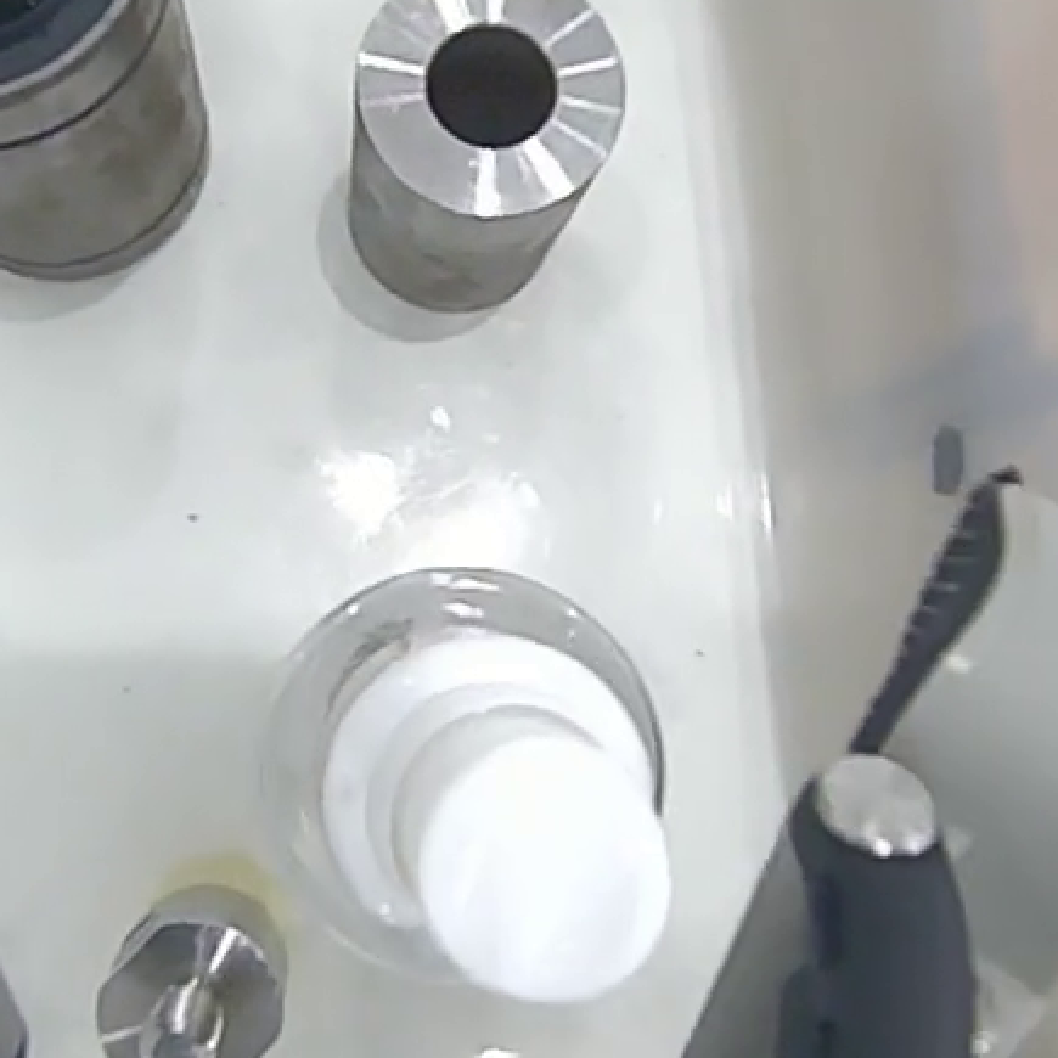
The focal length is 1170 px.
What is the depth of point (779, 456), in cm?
21.0
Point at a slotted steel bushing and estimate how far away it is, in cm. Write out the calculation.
Position in the image: (475, 137)
Edge pixels: (354, 129), (614, 141)
Apparent span = sqrt((614 - 354)^2 + (141 - 129)^2) = 260 px
Real span ≈ 3.6 cm
Depth = focal length * real span / apparent span = 1170 * 3.6 / 260 = 16.2 cm
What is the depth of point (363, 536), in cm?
20.6
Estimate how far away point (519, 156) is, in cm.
16.2
